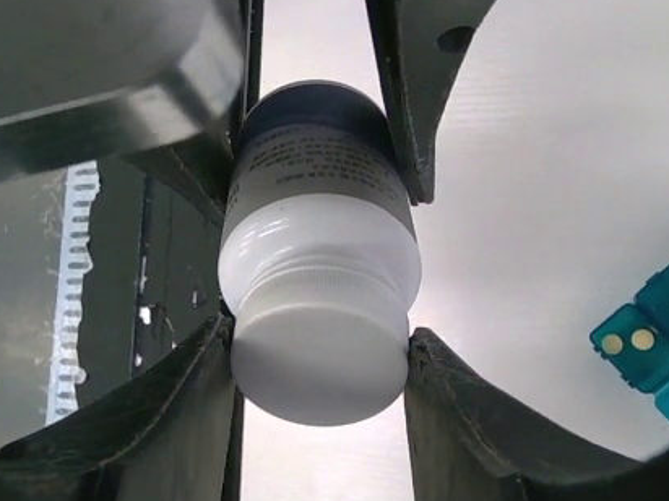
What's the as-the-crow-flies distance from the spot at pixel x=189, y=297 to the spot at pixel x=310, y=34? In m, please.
0.184 m
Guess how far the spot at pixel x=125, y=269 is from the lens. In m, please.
0.418 m
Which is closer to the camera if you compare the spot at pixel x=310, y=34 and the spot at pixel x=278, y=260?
the spot at pixel x=278, y=260
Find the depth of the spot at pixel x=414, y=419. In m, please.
0.131 m
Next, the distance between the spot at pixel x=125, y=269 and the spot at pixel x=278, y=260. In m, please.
0.306 m
